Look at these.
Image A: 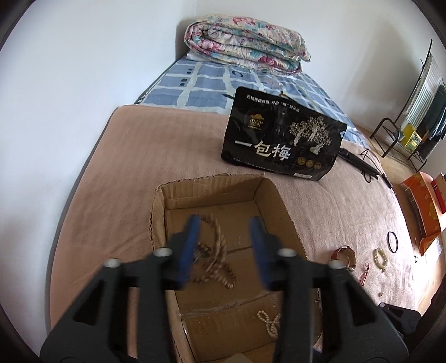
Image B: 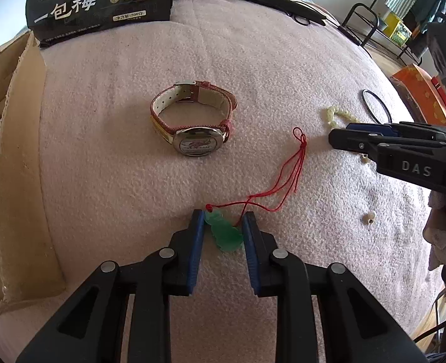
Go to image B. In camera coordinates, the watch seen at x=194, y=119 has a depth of 14.1 centimeters.
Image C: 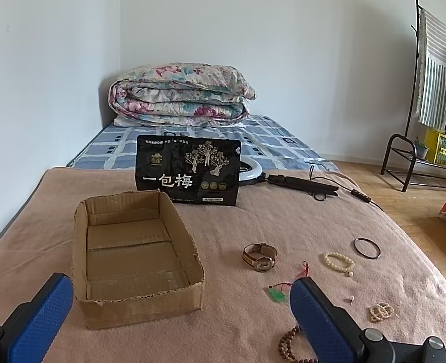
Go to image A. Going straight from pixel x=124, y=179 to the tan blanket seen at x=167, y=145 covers 11.7 centimeters.
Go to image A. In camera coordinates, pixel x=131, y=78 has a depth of 40.5 centimeters.
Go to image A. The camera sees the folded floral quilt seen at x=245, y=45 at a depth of 74.3 centimeters.
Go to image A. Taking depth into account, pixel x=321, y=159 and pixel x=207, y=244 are 27.3 centimeters apart.
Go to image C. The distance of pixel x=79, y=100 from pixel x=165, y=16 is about 98.1 centimeters.
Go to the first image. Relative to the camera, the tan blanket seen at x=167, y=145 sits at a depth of 34.3 centimeters.
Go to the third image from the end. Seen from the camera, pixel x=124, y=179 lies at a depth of 27.2 centimeters.
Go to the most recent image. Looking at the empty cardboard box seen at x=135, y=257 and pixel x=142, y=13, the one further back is pixel x=142, y=13.
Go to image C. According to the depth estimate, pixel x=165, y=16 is 146.7 centimeters from the camera.
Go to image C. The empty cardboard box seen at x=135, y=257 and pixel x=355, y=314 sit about 38.0 centimeters from each other.
